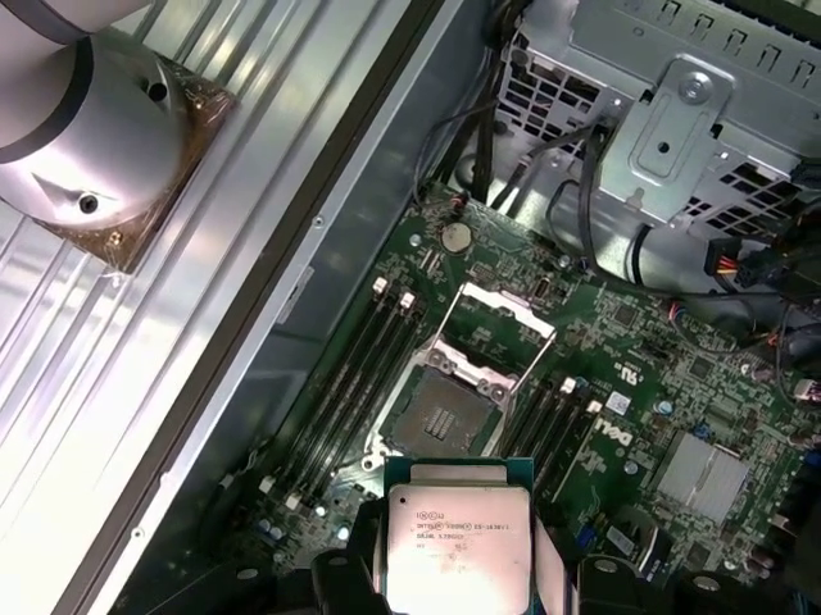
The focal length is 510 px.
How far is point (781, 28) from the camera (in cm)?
26.4
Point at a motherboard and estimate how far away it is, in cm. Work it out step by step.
Pixel: (477, 345)
Opposite edges: (318, 363), (767, 560)
Span in pixels = √((767 - 318)² + (560 - 363)²) = 490 px
Actual span ≈ 30.9 cm
Depth = focal length · actual span / span in pixels = 510 · 30.9 / 490 = 32.2 cm
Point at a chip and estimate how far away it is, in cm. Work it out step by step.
Pixel: (443, 419)
Opposite edges: (407, 402), (473, 442)
Span in pixels = √((473 - 407)² + (442 - 402)²) = 77 px
Actual span ≈ 5.0 cm
Depth = focal length · actual span / span in pixels = 510 · 5.0 / 77 = 33.1 cm
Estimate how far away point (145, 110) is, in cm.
33.7
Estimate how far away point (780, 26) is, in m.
0.26
